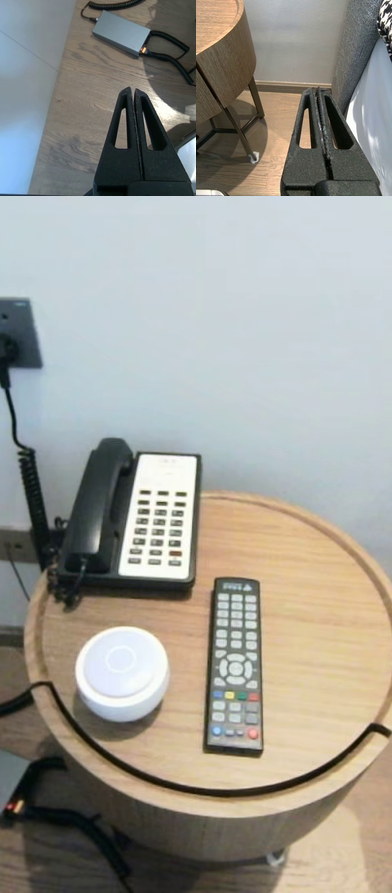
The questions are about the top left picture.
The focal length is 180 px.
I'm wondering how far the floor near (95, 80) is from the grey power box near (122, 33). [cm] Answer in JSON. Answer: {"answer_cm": 23.4}
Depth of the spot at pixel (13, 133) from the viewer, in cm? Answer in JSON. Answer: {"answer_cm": 60.9}
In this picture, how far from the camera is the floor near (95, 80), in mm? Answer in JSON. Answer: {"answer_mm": 828}
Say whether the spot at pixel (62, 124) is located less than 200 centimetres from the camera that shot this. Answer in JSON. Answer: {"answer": true}
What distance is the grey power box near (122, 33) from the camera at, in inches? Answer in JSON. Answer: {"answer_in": 30.4}
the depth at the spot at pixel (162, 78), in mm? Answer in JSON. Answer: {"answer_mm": 778}
